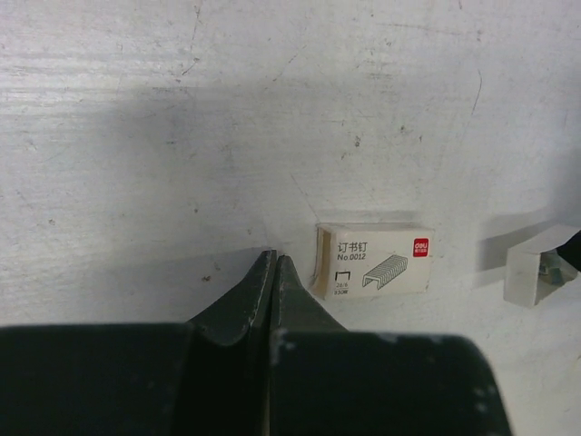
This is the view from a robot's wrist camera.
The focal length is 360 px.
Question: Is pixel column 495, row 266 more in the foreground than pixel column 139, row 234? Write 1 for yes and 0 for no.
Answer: 0

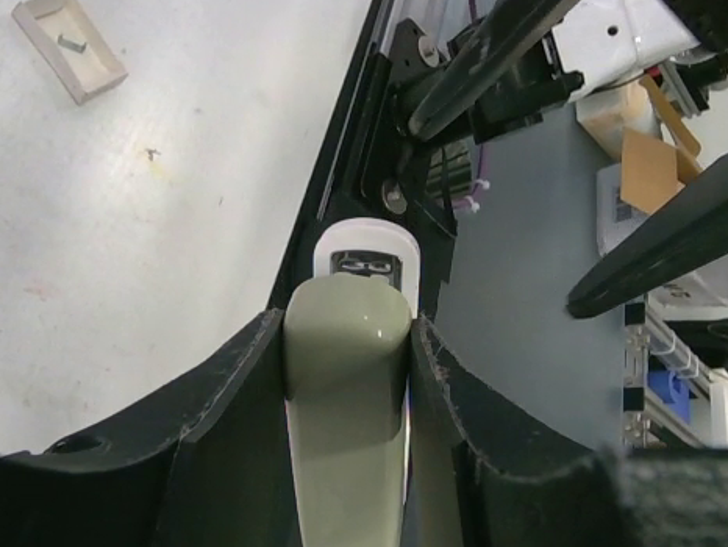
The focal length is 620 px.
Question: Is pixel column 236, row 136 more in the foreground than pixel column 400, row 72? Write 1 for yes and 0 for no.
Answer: 1

